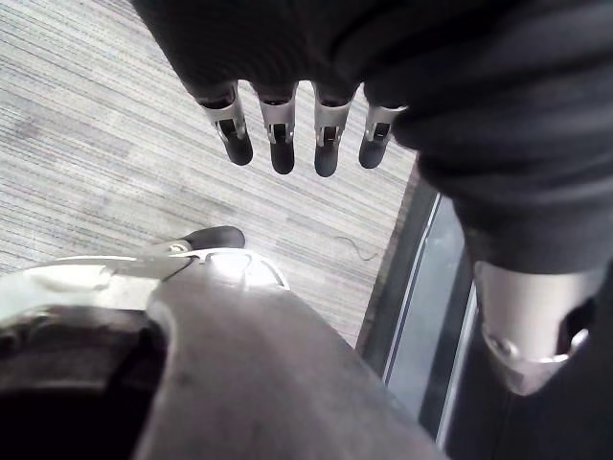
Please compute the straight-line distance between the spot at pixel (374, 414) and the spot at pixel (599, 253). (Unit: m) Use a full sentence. The estimated distance from the spot at pixel (599, 253) to the spot at pixel (374, 414) is 0.065 m.
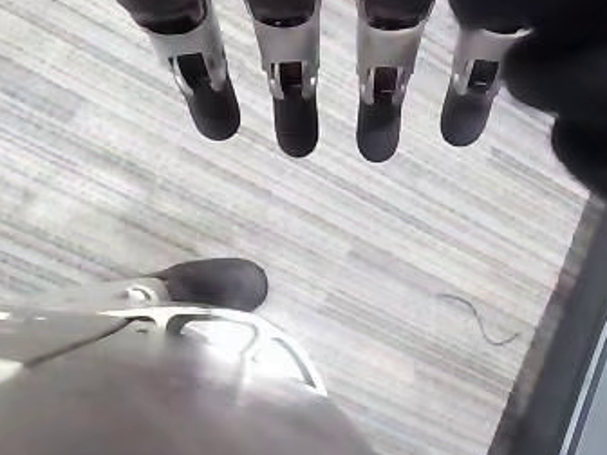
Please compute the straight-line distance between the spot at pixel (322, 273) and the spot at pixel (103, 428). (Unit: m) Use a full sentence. The estimated distance from the spot at pixel (103, 428) to the spot at pixel (322, 273) is 0.478 m.
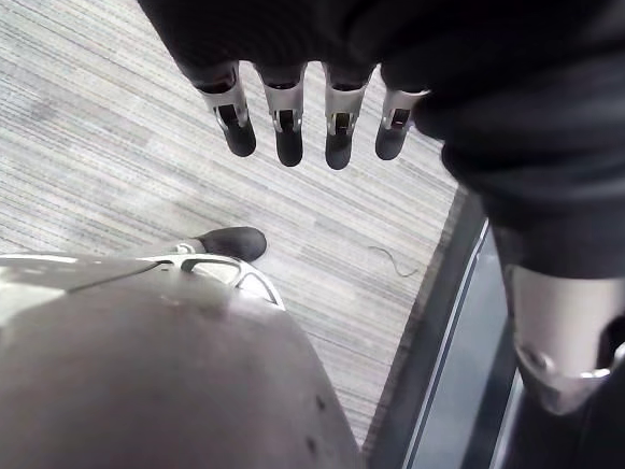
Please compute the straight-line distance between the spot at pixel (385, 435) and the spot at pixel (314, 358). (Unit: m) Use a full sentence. The estimated distance from the spot at pixel (314, 358) to the spot at pixel (385, 435) is 0.557 m.
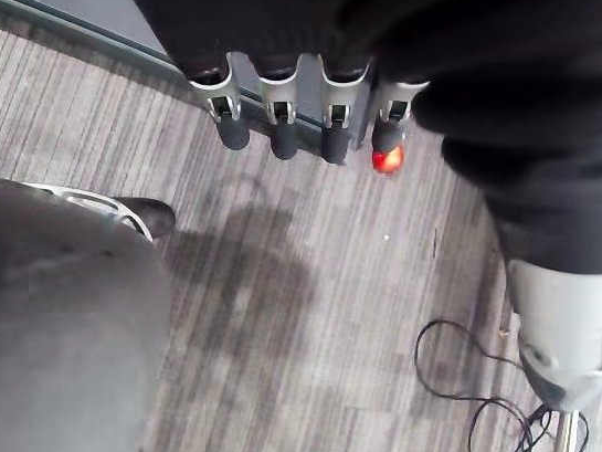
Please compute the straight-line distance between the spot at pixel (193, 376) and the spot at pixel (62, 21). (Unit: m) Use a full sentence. The estimated distance from the spot at pixel (62, 21) to the spot at pixel (193, 376) is 0.537 m.
